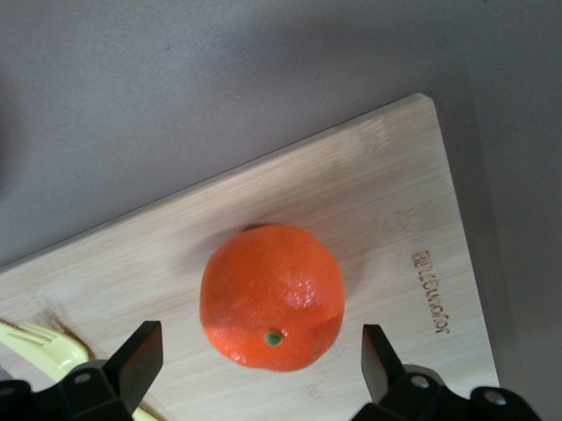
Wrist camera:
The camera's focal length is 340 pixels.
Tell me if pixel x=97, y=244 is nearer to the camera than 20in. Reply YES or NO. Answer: YES.
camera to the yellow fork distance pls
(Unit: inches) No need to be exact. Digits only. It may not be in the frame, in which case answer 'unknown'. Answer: 9
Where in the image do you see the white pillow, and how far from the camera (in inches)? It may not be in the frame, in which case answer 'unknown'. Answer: unknown
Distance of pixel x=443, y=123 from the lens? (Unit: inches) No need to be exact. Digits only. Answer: 7
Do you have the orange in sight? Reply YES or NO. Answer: YES.
